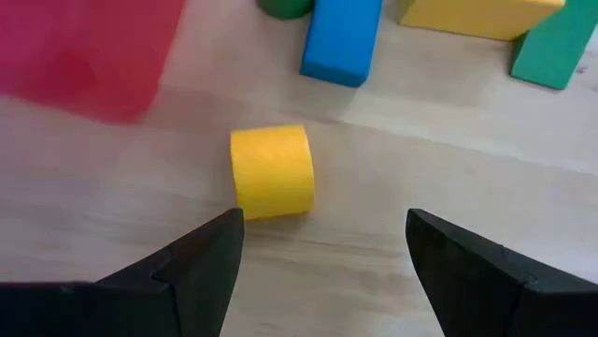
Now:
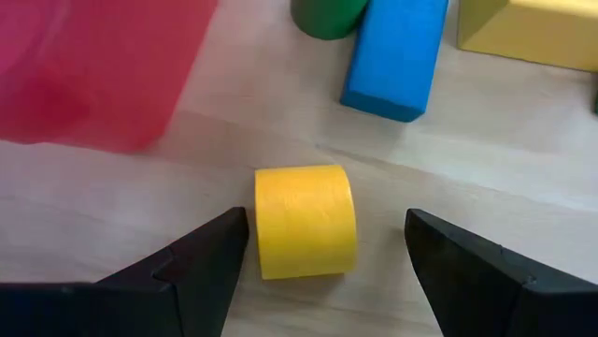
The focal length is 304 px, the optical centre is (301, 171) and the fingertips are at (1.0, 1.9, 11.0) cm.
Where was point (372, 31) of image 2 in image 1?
[322, 11]
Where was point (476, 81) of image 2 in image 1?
[413, 51]
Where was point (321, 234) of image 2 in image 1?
[286, 181]
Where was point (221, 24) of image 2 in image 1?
[197, 10]
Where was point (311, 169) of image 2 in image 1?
[275, 129]
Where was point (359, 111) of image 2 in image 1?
[314, 79]
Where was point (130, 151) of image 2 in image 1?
[124, 119]
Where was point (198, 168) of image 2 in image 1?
[182, 132]
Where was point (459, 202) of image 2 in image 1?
[399, 152]
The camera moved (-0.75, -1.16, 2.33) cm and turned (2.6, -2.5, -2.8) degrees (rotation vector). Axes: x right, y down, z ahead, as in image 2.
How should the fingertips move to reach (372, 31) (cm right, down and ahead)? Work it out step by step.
In image 1: (322, 11)
Lens distortion: small
Without the rotation = (322, 11) rotated by (-2.6, 2.5, 2.8) degrees = (342, 29)
Parallax in x = 342 - 372 = -30 px
Pixels from centre = 342 - 301 = 41 px
Depth = (focal length * move right - pixels from centre * move ahead) / parallax = (304 * (-0.75) - 41 * 2.33) / (-30) = (-228 - 95.53) / (-30) = -323.53 / (-30) = 10.8 cm
Right of the camera = (x - centre x) * depth / focal length = (372 - 301) * 10.8 / 304 = 2.5 cm
Down from the camera = (y - centre y) * depth / focal length = (31 - 171) * 10.8 / 304 = -5.0 cm
Offset = (right, down, depth) - fingertips = (2.5, -5.0, 10.8) - (1.0, 1.9, 11.0) = (1.5, -6.9, -0.2) cm
Between the fingers? no
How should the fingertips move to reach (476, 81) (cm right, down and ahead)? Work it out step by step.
In image 1: (413, 51)
Lens distortion: small
Without the rotation = (413, 51) rotated by (-2.6, 2.5, 2.8) degrees = (432, 71)
Parallax in x = 432 - 476 = -44 px
Pixels from centre = 432 - 301 = 131 px
Depth = (focal length * move right - pixels from centre * move ahead) / parallax = (304 * (-0.75) - 131 * 2.33) / (-44) = (-228 - 305.23) / (-44) = -533.23 / (-44) = 12.1 cm
Right of the camera = (x - centre x) * depth / focal length = (476 - 301) * 12.1 / 304 = 7.0 cm
Down from the camera = (y - centre y) * depth / focal length = (81 - 171) * 12.1 / 304 = -3.6 cm
Offset = (right, down, depth) - fingertips = (7.0, -3.6, 12.1) - (1.0, 1.9, 11.0) = (6.0, -5.5, 1.1) cm
Between the fingers? no
